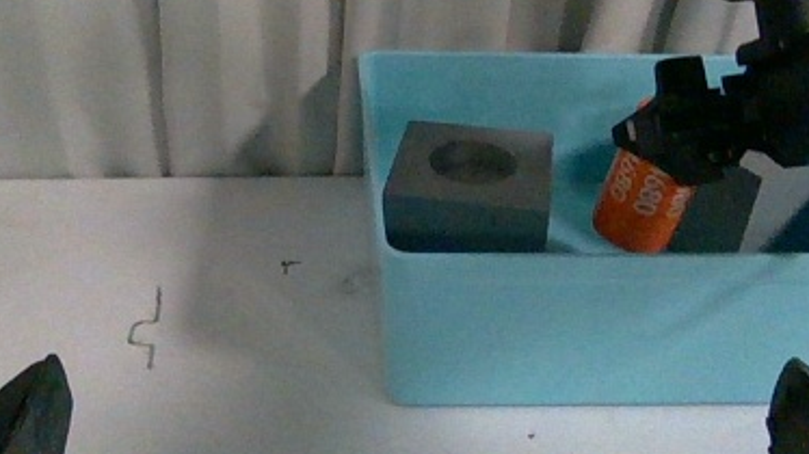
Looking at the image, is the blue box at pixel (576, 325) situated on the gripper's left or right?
right

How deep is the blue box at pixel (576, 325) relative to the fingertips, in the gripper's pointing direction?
around 243 millimetres

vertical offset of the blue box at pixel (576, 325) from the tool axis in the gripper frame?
down 191 millimetres

